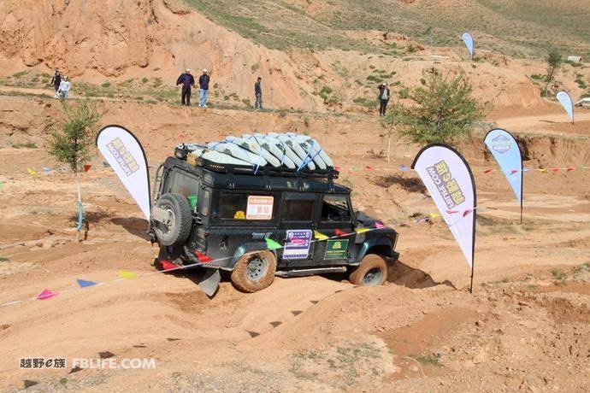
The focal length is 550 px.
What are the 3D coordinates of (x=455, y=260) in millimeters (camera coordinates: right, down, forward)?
(3549, 1410, 12242)

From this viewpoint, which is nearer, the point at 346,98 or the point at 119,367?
the point at 119,367

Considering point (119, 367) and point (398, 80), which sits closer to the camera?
point (119, 367)

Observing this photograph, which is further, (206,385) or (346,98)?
(346,98)

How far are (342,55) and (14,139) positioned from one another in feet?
80.8

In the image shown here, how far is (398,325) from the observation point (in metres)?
8.07

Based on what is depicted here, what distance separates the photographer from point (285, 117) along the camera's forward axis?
25.8m

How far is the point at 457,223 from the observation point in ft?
30.9

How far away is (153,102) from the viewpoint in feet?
80.1

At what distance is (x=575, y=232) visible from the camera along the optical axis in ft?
49.8

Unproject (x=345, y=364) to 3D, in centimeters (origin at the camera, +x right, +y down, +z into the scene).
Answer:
(61, 204, 672)

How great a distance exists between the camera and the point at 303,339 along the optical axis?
741 centimetres

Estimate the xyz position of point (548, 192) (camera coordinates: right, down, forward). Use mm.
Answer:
(9477, -144, 20672)

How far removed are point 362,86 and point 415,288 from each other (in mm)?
26824

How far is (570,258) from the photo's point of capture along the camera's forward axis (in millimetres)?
12359

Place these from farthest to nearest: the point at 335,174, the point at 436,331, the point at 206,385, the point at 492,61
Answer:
the point at 492,61 > the point at 335,174 > the point at 436,331 > the point at 206,385

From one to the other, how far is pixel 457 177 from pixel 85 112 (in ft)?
26.5

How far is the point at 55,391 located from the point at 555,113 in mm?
36812

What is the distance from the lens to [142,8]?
102 ft

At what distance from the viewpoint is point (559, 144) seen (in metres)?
25.0

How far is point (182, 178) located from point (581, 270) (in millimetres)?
8151

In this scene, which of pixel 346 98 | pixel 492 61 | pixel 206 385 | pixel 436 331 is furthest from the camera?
pixel 492 61

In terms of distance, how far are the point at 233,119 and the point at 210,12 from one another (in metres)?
13.8
